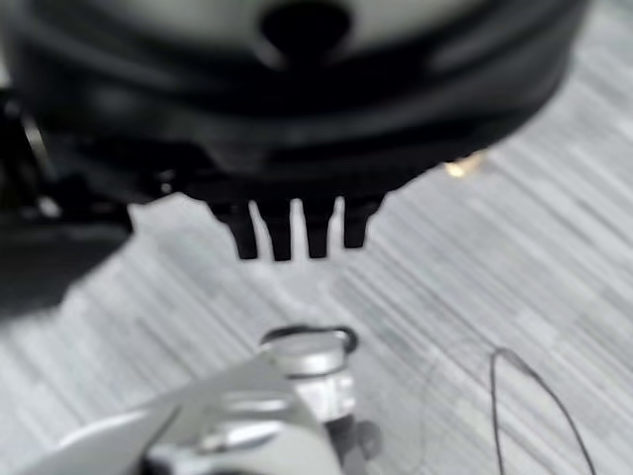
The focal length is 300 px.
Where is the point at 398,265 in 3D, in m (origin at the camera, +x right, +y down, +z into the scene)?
(0.182, 0.039, 0.660)

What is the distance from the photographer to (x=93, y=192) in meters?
0.092

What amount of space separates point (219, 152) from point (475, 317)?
2.289 feet

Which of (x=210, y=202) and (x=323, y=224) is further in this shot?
(x=323, y=224)

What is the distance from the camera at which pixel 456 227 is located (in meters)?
0.675

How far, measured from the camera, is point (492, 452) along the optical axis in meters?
0.600

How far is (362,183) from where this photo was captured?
76 mm

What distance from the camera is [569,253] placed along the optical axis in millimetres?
659

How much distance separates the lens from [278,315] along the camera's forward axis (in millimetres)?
650

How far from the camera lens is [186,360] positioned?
65.2 cm

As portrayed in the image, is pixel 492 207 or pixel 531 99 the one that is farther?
pixel 492 207

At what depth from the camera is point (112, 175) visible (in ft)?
0.219

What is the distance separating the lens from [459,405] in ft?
1.987

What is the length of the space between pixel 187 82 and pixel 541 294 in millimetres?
791

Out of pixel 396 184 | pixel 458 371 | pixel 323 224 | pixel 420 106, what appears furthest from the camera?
pixel 458 371

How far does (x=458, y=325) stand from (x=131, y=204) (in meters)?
0.680

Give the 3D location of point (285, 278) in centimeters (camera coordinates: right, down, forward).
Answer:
(-6.8, 6.8, 66.3)

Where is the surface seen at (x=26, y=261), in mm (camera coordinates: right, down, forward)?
(-92, 4, 95)

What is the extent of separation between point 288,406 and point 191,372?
53.6 cm

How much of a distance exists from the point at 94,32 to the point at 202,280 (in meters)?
0.680

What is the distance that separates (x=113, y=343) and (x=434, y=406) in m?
0.698

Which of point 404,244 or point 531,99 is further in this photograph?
point 404,244

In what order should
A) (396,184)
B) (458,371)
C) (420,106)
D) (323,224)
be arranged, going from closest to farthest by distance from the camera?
1. (420,106)
2. (396,184)
3. (323,224)
4. (458,371)
